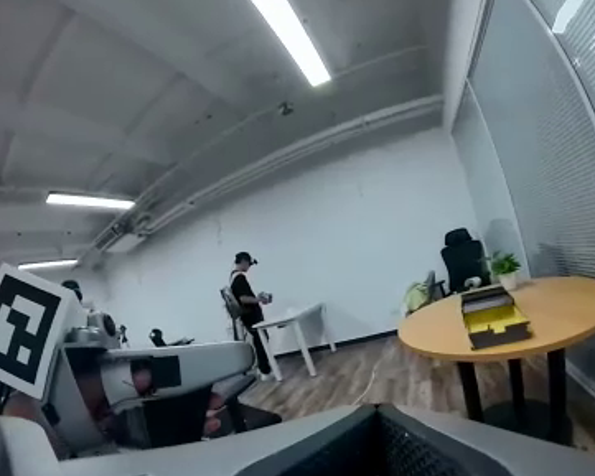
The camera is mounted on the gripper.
distance from pixel (x=480, y=322) to the box at (x=496, y=317): 0.07 meters
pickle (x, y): Not in frame
measured depth of pixel (x=585, y=345): 0.68 meters
